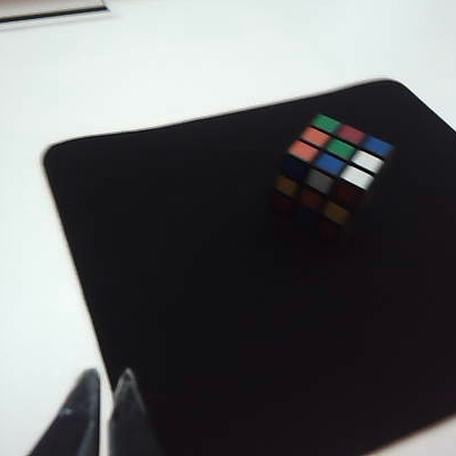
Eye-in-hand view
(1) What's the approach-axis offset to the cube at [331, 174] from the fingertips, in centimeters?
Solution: 23.6 cm
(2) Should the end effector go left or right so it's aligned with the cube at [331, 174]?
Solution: right
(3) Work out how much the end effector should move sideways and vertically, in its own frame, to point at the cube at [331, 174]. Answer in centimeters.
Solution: right by 12.2 cm; down by 7.7 cm
